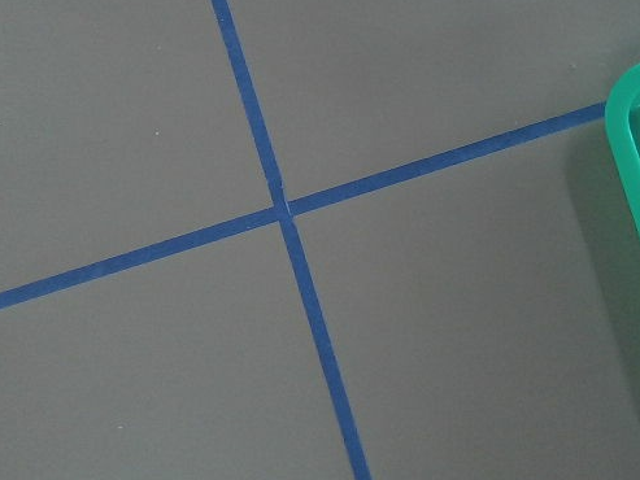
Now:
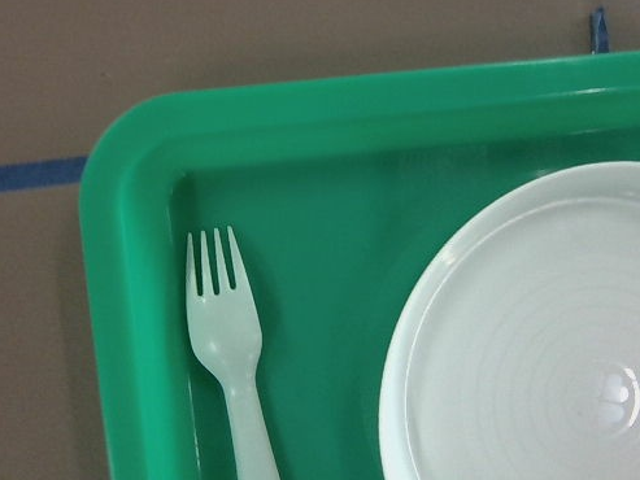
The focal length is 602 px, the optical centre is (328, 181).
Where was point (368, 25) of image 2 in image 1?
out of view
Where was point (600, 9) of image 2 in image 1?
out of view
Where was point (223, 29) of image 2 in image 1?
[630, 25]
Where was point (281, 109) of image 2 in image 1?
out of view
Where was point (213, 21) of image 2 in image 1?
[623, 22]
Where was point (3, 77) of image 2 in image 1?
[514, 77]
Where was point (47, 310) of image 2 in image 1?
[567, 203]
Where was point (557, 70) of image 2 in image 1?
out of view
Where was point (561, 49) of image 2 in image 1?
out of view
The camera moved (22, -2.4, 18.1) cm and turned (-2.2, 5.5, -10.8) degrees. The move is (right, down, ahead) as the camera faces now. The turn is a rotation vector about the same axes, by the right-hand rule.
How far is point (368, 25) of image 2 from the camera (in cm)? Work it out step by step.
Same point in image 1: out of view, so can't triangulate
Depth by eye ≈ 23.9 cm
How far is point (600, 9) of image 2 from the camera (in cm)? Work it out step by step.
Same point in image 1: out of view, so can't triangulate
Depth by eye ≈ 24.8 cm
